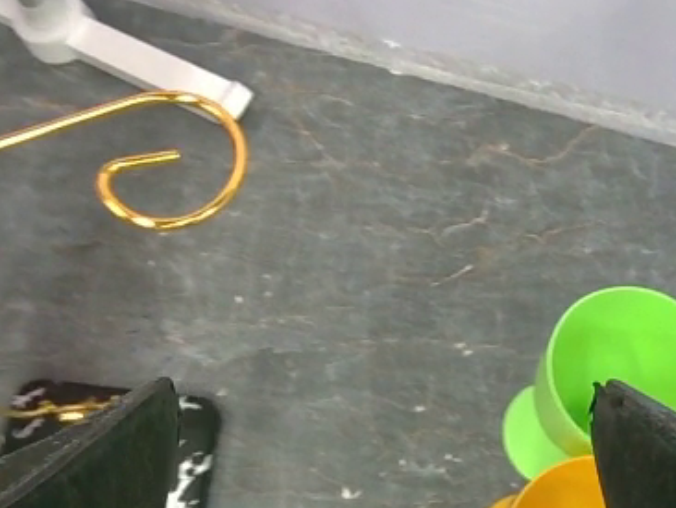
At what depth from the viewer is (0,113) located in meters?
0.610

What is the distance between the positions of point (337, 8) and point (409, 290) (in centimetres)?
22.5

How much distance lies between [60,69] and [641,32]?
17.84 inches

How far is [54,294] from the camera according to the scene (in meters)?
0.541

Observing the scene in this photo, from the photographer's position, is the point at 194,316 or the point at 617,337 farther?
the point at 194,316

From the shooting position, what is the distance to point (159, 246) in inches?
21.71

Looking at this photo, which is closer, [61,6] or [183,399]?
[183,399]

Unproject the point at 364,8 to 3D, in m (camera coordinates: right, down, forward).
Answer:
(0.021, -0.183, 0.559)

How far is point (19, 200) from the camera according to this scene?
57.6 centimetres

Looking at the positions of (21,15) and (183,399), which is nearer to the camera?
(183,399)

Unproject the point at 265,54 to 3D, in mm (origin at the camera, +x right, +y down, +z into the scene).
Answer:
(-59, -162, 617)

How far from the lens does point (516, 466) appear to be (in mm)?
465

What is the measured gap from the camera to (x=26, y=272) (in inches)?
21.66

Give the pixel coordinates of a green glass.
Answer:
(632,368)

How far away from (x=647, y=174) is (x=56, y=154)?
462mm

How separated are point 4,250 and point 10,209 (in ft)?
0.111

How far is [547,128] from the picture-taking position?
0.571 m

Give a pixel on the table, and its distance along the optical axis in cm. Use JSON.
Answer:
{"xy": [383, 507], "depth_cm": 46.2}

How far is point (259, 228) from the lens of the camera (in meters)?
0.552
